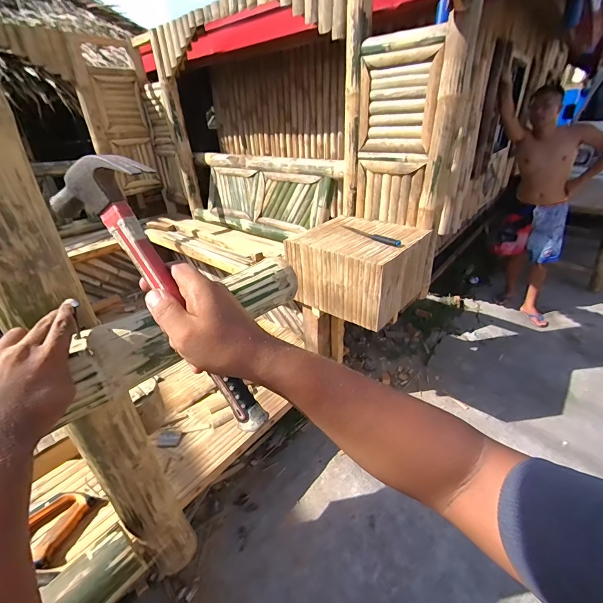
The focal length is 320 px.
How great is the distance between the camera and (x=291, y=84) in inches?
93.22

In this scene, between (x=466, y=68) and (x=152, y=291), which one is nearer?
(x=152, y=291)

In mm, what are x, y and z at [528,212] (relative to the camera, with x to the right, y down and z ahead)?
(1548, -609, 2195)

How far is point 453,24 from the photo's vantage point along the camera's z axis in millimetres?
1028

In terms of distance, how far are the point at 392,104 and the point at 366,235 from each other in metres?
0.526

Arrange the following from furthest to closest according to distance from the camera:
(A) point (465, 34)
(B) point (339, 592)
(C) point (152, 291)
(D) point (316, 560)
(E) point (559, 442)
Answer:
(E) point (559, 442) > (D) point (316, 560) > (B) point (339, 592) > (A) point (465, 34) > (C) point (152, 291)

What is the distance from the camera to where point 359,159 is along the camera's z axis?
1507 millimetres

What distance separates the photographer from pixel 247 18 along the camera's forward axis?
1.615m

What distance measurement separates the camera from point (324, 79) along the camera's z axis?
2.160 meters

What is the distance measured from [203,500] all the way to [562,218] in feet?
8.879

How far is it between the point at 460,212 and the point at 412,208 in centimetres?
95.4

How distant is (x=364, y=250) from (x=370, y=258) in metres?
0.079

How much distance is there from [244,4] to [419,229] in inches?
53.77

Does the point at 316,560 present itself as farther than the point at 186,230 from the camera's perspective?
No

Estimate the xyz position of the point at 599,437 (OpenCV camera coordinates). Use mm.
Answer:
(1436, 654, 1553)

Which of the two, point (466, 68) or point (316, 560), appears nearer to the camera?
point (466, 68)

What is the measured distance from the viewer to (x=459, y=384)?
194.2cm

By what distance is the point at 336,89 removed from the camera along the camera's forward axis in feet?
6.981

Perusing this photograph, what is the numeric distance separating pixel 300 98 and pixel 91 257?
1904 millimetres

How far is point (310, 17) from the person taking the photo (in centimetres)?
138.2

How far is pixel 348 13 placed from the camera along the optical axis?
1251 millimetres

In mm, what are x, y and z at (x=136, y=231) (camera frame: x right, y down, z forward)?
(-141, -60, 275)

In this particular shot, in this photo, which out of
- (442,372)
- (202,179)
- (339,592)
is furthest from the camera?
(202,179)
